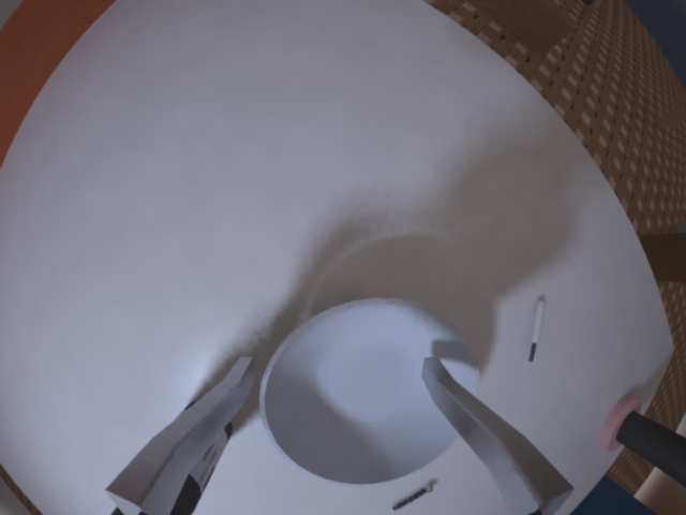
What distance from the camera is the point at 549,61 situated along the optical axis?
0.86 m

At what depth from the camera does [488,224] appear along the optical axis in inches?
7.53

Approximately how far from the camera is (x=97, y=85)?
6.60 inches

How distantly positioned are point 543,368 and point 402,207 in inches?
7.82

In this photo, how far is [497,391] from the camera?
7.64 inches

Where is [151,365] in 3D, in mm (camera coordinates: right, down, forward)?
(-153, 86, 176)

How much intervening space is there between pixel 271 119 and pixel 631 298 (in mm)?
429

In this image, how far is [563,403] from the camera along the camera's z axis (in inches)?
7.90

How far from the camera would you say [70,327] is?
0.17 meters

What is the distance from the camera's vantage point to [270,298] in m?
0.18

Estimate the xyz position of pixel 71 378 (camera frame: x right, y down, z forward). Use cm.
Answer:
(-27.7, 12.3, 16.9)

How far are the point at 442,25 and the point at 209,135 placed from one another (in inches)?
9.11

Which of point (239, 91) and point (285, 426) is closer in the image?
point (285, 426)

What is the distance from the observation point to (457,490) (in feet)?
0.64

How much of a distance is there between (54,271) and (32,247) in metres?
0.06
